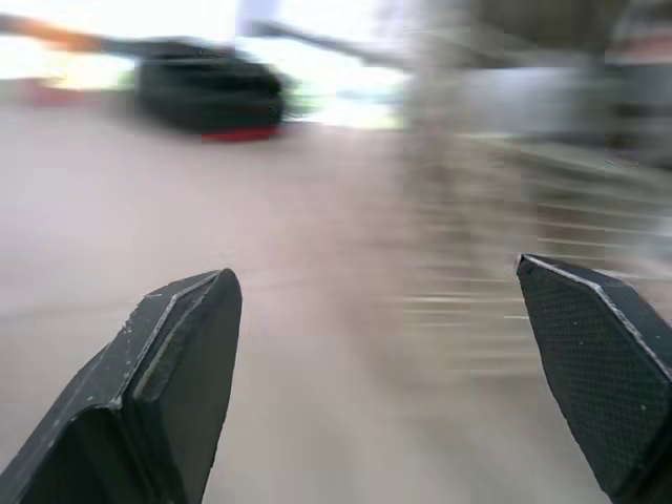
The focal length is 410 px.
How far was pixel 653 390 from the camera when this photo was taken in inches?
2.31

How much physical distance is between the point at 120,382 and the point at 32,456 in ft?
0.040

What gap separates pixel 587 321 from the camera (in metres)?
0.073

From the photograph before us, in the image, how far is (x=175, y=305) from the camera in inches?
2.79

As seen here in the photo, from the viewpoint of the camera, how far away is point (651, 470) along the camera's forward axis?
60mm

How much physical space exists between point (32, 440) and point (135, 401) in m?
0.013

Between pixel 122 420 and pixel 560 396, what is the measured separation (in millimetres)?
77

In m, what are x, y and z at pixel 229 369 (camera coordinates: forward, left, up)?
(0.088, 0.024, -0.025)

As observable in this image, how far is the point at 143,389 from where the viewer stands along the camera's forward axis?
58mm

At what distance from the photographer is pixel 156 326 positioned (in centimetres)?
6.6

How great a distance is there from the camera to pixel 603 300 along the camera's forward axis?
0.070m

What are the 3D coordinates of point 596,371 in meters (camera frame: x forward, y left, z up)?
(0.071, -0.043, -0.020)

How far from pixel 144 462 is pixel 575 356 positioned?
0.242 ft

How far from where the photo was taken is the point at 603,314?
69 millimetres

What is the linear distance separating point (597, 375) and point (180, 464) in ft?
0.225

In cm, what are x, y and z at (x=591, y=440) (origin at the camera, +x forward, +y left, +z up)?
(7.2, -4.3, -3.2)

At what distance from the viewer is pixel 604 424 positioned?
0.068 metres
